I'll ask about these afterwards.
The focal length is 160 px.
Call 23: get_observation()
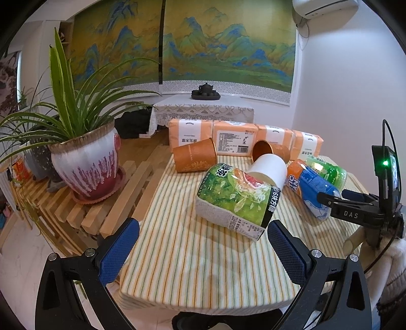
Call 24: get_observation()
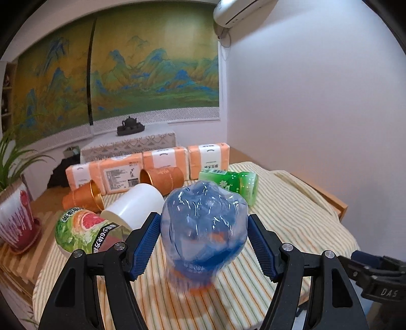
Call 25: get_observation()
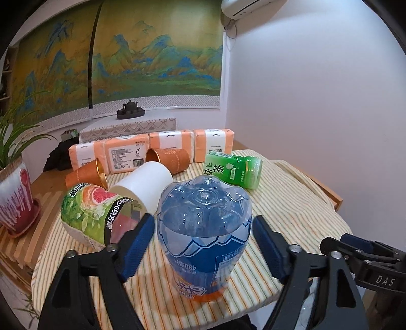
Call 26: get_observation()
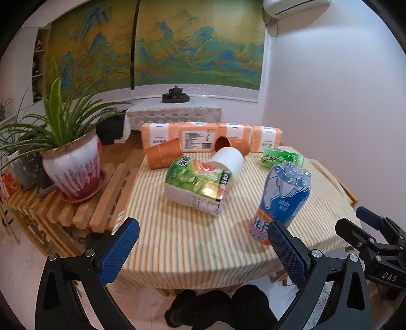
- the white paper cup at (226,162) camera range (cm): 29.6
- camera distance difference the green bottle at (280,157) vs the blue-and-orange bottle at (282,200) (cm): 21.3
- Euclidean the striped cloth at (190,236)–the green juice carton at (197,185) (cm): 8.3
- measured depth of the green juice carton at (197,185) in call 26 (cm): 23.8
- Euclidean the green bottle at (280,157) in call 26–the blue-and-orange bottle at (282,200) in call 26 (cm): 25.2
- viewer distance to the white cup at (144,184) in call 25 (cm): 21.0
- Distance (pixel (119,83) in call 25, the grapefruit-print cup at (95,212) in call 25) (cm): 170.9
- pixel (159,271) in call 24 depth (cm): 17.6
